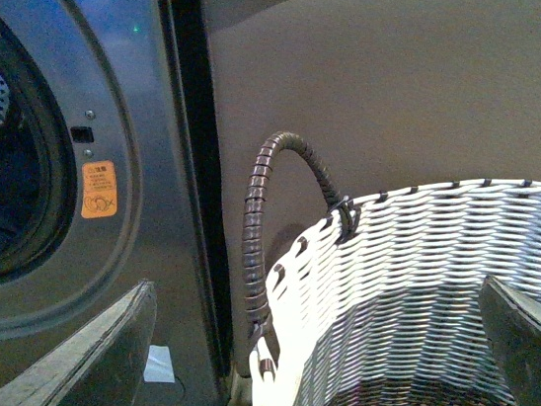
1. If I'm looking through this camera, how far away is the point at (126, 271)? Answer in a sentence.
Looking through the camera, the point at (126, 271) is about 444 mm away.
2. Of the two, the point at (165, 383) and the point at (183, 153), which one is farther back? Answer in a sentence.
Checking the point at (165, 383) against the point at (183, 153), the farther from the camera turns out to be the point at (165, 383).
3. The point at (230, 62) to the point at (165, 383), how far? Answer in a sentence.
The vector from the point at (230, 62) to the point at (165, 383) has a length of 439 mm.
